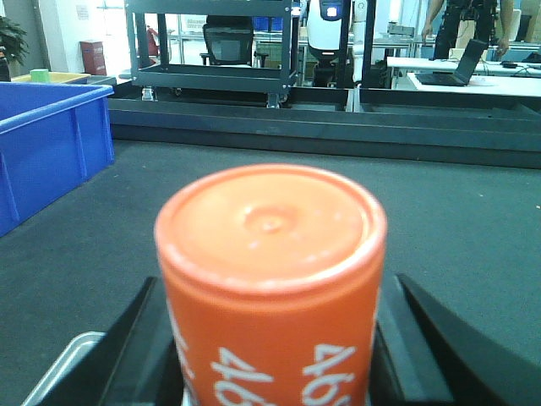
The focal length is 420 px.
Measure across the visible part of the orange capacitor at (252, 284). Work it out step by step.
True span ≈ 4.1 cm
Opposite edges: (165, 284), (379, 284)
Span in pixels = 379 - 165 = 214 px
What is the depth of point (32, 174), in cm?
70.3
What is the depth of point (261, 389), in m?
0.079
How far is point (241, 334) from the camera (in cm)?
7.3
